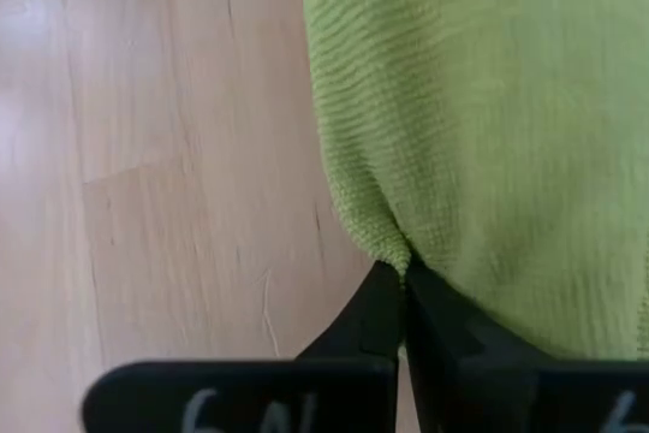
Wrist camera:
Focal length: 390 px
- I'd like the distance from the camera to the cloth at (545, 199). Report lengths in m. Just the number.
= 0.091
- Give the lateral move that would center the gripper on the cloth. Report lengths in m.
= 0.031 to the right
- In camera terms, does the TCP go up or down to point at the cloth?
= up
